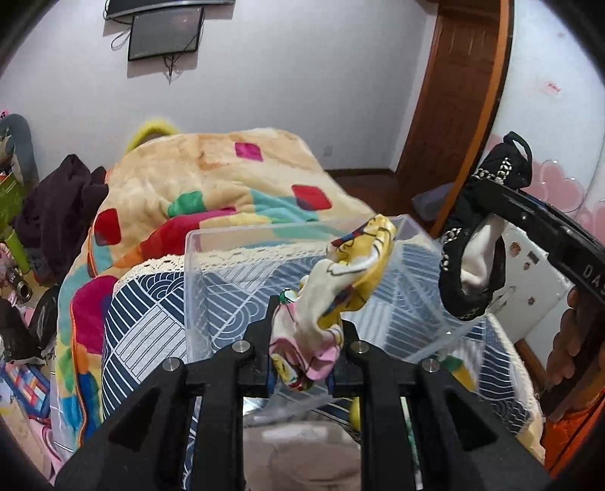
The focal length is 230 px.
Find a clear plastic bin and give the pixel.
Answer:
(212, 272)

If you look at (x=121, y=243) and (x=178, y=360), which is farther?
(x=121, y=243)

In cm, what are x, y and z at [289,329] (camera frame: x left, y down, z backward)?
(0.5, 3.1, -8.1)

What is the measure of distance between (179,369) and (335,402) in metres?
0.153

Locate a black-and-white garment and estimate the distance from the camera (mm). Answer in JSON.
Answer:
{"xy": [473, 257], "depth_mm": 117}

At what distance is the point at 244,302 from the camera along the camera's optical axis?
0.228 meters

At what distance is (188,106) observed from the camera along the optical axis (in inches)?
41.31

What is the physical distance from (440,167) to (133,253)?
2.150 m

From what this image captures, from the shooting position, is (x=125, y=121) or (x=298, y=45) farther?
(x=298, y=45)

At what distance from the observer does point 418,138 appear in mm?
1816

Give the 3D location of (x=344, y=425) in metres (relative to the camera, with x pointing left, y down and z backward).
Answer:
(-0.035, 0.150, -0.148)

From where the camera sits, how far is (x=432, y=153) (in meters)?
1.731

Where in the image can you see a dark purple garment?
(57, 212)

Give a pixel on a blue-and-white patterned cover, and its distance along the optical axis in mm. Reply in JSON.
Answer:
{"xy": [144, 325], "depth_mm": 179}

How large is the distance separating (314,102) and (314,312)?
168.4cm

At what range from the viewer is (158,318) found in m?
0.190

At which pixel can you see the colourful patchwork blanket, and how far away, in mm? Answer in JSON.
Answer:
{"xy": [212, 181], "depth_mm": 518}

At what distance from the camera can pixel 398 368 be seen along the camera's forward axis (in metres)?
0.069

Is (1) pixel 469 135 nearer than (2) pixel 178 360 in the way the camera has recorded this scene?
No

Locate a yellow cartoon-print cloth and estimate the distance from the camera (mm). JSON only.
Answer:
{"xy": [352, 272], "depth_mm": 76}

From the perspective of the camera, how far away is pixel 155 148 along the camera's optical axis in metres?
0.544

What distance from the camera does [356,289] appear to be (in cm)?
7.6

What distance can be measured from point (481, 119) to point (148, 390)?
4.594 feet
